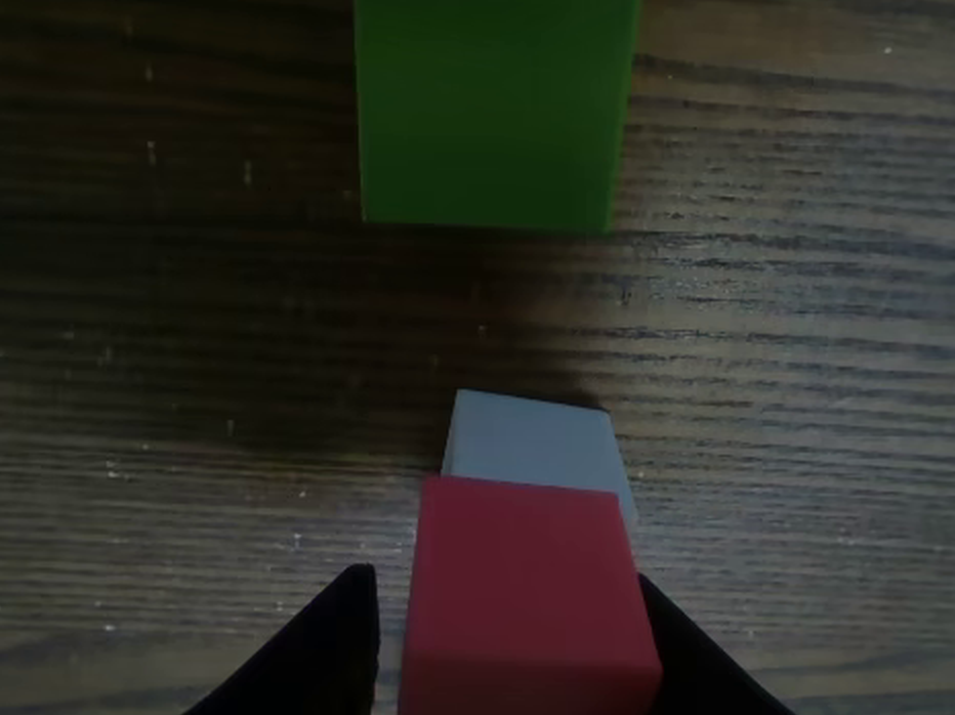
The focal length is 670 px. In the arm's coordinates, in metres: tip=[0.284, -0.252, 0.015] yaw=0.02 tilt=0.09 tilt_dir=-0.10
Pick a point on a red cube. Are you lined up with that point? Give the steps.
Red cube: pixel (521, 617)
Spot straight below the gripper: (483, 495)
Offset right in the image ≈ 0.002 m
Offset up in the image ≈ 0.022 m (measured parallel to the ground, though from here the point appears below the landing spot)
Image right, in the arm's axes = (cos(yaw), sin(yaw)) = (cos(0.02), sin(0.02)) = (1.000, 0.020)
Image up, in the arm's axes = (-sin(yaw), cos(yaw)) = (-0.020, 1.000)
Move = offset right · image right + offset up · image up = 0.002 · (1.000, 0.020) + 0.022 · (-0.020, 1.000) = (0.002, 0.022) m
Target = tip + move = (0.284, -0.252) + (0.002, 0.022) = (0.286, -0.230) m
Length of the move = √(0.002² + 0.022²) = 0.022 m
Lined up (within 0.02 m)? 0.022 ≥ 0.02, so no
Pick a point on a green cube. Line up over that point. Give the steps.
Green cube: pixel (494, 105)
Spot straight below the gripper: (483, 495)
Offset right in the image ≈ 0.001 m
Offset up in the image ≈ 0.069 m
Image right, in the arm's axes = (cos(yaw), sin(yaw)) = (cos(0.02), sin(0.02)) = (1.000, 0.020)
Image up, in the arm's axes = (-sin(yaw), cos(yaw)) = (-0.020, 1.000)
Move = offset right · image right + offset up · image up = 0.001 · (1.000, 0.020) + 0.069 · (-0.020, 1.000) = (0.000, 0.069) m
Target = tip + move = (0.284, -0.252) + (0.000, 0.069) = (0.284, -0.183) m
Length of the move = √(0.000² + 0.069²) = 0.069 m
Lined up already (within 0.02 m)? 0.069 ≥ 0.02, so no
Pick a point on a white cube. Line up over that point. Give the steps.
White cube: pixel (540, 445)
Spot straight below the gripper: (483, 495)
Offset right in the image ≈ 0.008 m
Offset up in the image ≈ 0.019 m
Image right, in the arm's axes = (cos(yaw), sin(yaw)) = (cos(0.02), sin(0.02)) = (1.000, 0.020)
Image up, in the arm's axes = (-sin(yaw), cos(yaw)) = (-0.020, 1.000)
Move = offset right · image right + offset up · image up = 0.008 · (1.000, 0.020) + 0.019 · (-0.020, 1.000) = (0.008, 0.019) m
Target = tip + move = (0.284, -0.252) + (0.008, 0.019) = (0.292, -0.233) m
Length of the move = √(0.008² + 0.019²) = 0.021 m
Lined up already (within 0.02 m)? 0.021 ≥ 0.02, so no
